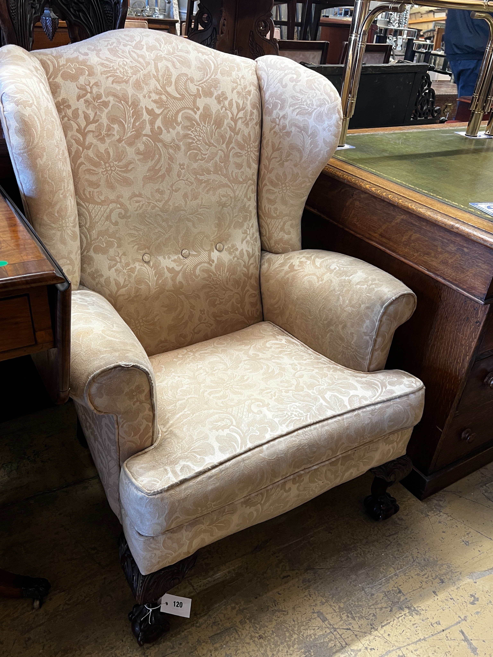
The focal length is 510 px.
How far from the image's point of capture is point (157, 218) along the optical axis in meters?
1.19

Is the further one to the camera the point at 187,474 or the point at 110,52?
the point at 110,52

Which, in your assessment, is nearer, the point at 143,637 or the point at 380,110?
the point at 143,637

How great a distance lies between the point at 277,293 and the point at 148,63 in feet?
2.02

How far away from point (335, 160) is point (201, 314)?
1.98ft

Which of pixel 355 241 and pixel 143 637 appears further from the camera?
pixel 355 241

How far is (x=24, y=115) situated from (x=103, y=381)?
497 millimetres

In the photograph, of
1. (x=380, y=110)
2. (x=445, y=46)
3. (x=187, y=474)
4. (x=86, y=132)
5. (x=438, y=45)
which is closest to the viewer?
(x=187, y=474)

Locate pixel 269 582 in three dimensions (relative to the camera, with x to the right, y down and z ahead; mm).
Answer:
(52, 583, 1163)

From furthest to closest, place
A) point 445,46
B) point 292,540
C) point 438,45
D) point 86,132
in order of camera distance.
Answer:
1. point 438,45
2. point 445,46
3. point 292,540
4. point 86,132

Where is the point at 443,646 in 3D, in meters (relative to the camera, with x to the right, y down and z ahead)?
(0.42, 0.67, 1.07)

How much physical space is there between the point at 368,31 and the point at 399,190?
18.7 inches

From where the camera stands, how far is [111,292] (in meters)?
1.17

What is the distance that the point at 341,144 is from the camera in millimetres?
1593

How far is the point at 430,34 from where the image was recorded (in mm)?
5867

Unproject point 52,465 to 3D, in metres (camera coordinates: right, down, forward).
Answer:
(-0.54, 0.38, 1.41)

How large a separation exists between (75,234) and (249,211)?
47cm

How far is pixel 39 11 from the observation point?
1134 mm

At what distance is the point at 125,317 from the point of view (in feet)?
3.97

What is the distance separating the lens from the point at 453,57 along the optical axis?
8.40 feet

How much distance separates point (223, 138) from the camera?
1229 millimetres

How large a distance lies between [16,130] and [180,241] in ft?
1.46

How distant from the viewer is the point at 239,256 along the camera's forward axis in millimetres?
1337
